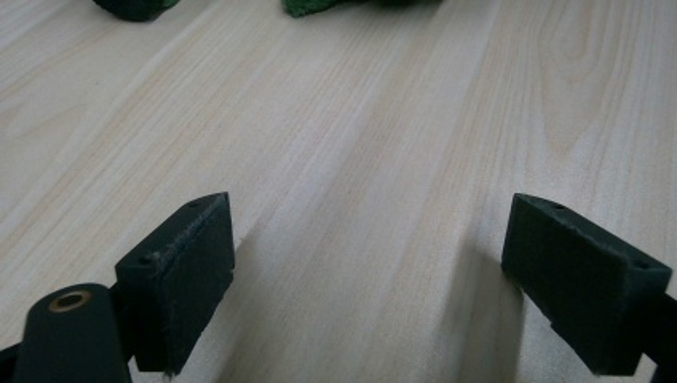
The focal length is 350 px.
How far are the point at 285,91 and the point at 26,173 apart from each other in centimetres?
9.3

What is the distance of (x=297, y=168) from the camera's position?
118mm

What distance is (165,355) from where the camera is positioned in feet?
0.210

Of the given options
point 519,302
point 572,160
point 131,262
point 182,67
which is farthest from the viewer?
point 182,67

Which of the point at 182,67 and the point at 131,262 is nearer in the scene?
the point at 131,262

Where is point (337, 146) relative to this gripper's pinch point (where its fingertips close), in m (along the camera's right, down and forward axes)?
(-0.010, -0.022, 0.010)

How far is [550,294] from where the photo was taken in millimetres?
68

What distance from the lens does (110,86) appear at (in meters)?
0.136

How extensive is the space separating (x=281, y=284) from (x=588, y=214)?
9.9 centimetres

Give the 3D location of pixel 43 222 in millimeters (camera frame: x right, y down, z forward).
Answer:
(-92, 10, 108)

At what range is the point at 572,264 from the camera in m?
0.062

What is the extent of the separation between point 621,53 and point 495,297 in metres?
0.127

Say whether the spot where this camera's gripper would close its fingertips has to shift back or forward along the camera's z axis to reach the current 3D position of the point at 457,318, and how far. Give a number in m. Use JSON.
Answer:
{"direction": "back", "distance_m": 0.018}

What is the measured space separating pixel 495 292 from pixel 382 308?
3.3 centimetres

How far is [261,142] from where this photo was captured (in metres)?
0.123

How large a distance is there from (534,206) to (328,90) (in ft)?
0.289

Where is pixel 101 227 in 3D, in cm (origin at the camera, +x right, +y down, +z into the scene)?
(-7.4, 1.1, 10.7)

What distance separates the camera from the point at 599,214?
0.109 meters

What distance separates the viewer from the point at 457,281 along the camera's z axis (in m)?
0.099

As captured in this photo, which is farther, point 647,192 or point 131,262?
point 647,192

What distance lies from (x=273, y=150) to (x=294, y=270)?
43 mm

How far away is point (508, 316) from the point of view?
0.095m

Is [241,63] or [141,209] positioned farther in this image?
[241,63]

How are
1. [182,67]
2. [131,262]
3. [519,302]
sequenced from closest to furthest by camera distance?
[131,262], [519,302], [182,67]

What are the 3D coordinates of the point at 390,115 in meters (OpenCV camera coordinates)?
(0.020, -0.028, 0.129)

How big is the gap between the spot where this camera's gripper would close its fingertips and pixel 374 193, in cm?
0.6

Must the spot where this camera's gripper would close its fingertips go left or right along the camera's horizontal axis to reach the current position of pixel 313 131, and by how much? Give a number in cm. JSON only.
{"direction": "left", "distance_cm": 1.9}
